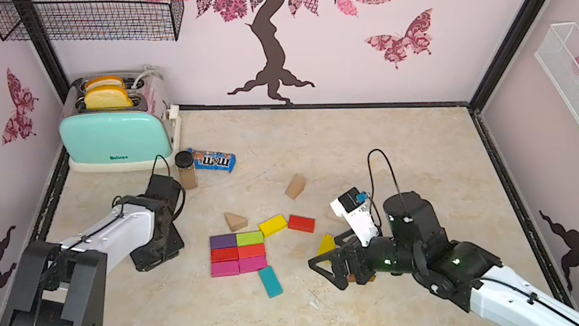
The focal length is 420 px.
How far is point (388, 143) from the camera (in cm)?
115.3
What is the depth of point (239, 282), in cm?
90.5
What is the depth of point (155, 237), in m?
0.682
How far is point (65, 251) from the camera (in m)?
0.492
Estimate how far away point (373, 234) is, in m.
0.712
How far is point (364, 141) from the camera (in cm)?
115.5
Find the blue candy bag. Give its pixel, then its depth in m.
(207, 160), 1.100 m
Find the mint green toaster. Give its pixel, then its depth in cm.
(116, 119), 97.0 cm
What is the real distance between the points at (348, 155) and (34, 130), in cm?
80.8
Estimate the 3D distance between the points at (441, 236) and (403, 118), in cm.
64.8
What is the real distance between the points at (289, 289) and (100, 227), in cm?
47.6
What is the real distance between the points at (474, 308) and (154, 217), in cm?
47.2
